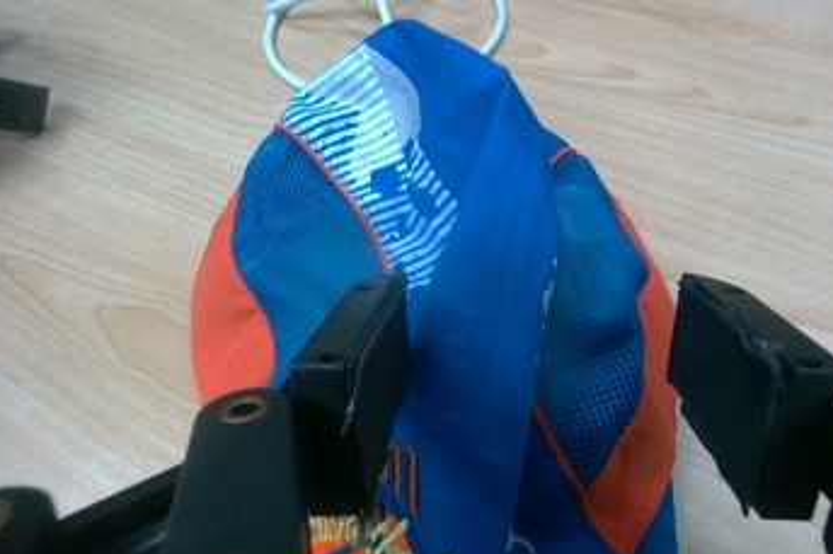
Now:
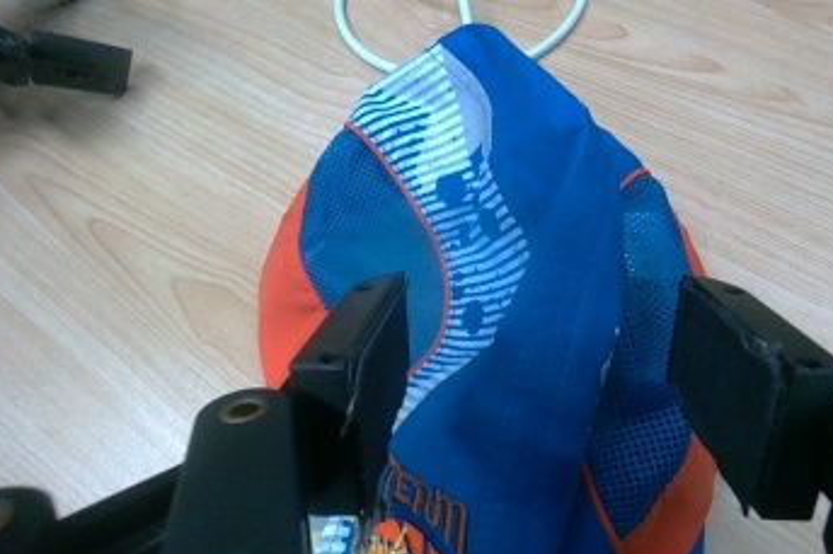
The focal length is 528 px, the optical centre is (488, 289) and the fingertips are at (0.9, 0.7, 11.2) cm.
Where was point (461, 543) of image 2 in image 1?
[412, 492]
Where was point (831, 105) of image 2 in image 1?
[736, 98]
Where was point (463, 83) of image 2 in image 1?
[390, 78]
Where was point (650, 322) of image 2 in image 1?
[590, 273]
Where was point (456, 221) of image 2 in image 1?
[393, 211]
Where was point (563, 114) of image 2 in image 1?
[489, 86]
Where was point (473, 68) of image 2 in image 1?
[398, 64]
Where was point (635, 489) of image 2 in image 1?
[593, 431]
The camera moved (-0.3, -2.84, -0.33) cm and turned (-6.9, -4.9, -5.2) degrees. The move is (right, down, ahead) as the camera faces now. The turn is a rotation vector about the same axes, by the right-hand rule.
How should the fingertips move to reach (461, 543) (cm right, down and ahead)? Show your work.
Same point in image 1: (412, 492)
Lens distortion: small
Corrected for the turn = (412, 492) rotated by (6.9, 4.9, 5.2) degrees = (445, 415)
Shift in y = 415 - 543 = -128 px
Pixels from centre = 415 - 289 = 126 px
Depth = (focal length · move down - pixels from centre · move ahead) / shift = (528 · (-2.84) - 126 · (-0.33)) / (-128) = (-1499.52 - (-41.58)) / (-128) = -1457.94 / (-128) = 11.4 cm
Right of the camera = (x - centre x) · depth / focal length = (461 - 488) · 11.4 / 528 = -0.6 cm
Down from the camera = (y - centre y) · depth / focal length = (543 - 289) · 11.4 / 528 = 5.5 cm
Offset = (right, down, depth) - fingertips = (-0.6, 5.5, 11.4) - (0.9, 0.7, 11.2) = (-1.5, 4.8, 0.2) cm
Between the fingers? no
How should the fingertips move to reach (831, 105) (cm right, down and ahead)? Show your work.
Same point in image 1: (736, 98)
Lens distortion: small
Corrected for the turn = (736, 98) rotated by (6.9, 4.9, 5.2) degrees = (830, 39)
Shift in y = 39 - 105 = -66 px
Pixels from centre = 39 - 289 = -250 px
Depth = (focal length · move down - pixels from centre · move ahead) / shift = (528 · (-2.84) - (-250) · (-0.33)) / (-66) = (-1499.52 - 82.5) / (-66) = -1582.02 / (-66) = 24.0 cm
Right of the camera ≈ 15.8 cm
Down from the camera ≈ -8.5 cm
Offset = (right, down, depth) - fingertips = (15.8, -8.5, 24.0) - (0.9, 0.7, 11.2) = (14.9, -9.2, 12.8) cm
Between the fingers? no
